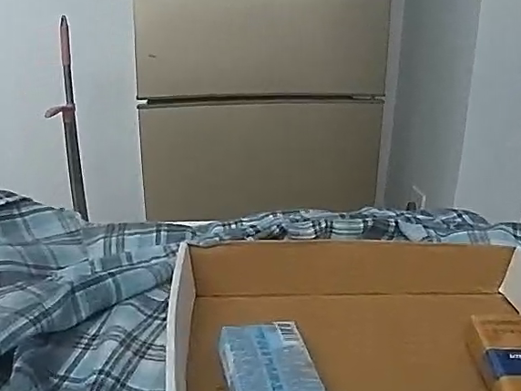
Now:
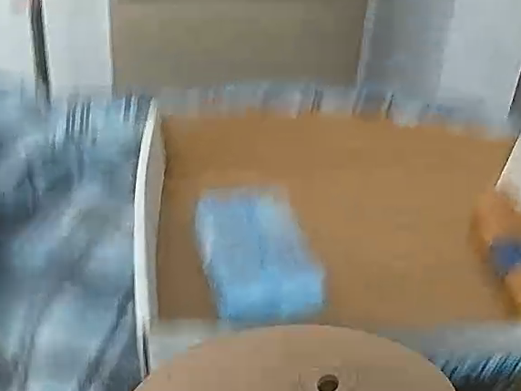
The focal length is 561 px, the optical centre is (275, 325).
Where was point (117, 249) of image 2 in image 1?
[152, 367]
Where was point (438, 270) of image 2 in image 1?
[434, 381]
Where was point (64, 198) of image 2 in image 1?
[104, 317]
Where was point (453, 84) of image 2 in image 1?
[470, 179]
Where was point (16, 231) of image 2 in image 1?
[63, 347]
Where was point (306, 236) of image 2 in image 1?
[317, 355]
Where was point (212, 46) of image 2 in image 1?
[238, 156]
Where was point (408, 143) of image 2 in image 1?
[410, 263]
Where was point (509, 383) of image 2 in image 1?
out of view
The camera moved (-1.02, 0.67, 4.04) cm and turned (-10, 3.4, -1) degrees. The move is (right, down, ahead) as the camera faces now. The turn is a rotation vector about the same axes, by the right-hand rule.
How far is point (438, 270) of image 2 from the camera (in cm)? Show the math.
In image 1: (434, 381)
Lens distortion: too large to triangulate
Depth by eye ~ 27.4 cm
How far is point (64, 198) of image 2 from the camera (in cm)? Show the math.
In image 1: (104, 317)
Lens distortion: too large to triangulate
Depth by eye ~ 28.9 cm
